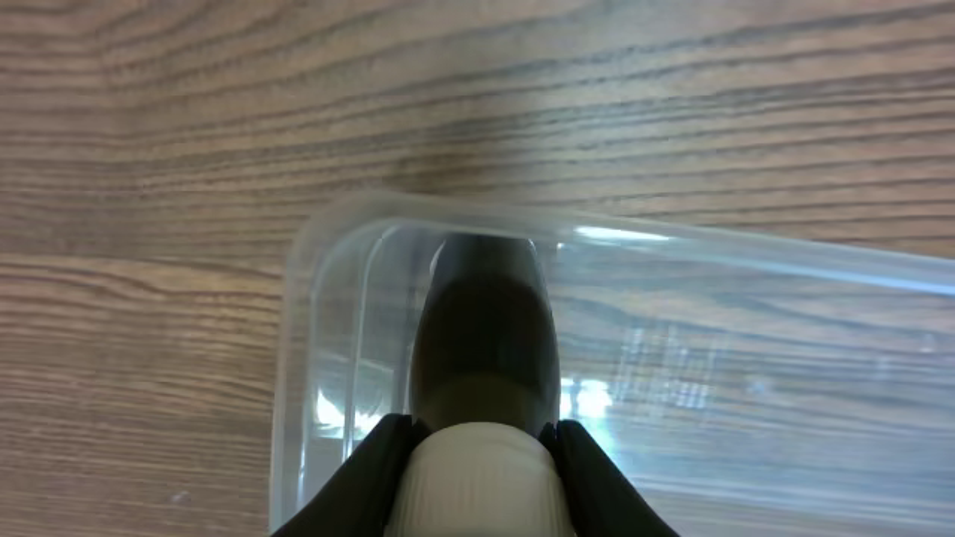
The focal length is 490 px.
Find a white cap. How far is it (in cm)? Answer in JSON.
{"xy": [482, 487], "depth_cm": 6.8}
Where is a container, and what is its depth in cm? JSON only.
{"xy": [757, 348], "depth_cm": 19.9}
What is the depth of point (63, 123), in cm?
19.3
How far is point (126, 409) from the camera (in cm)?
21.9
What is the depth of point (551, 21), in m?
0.176
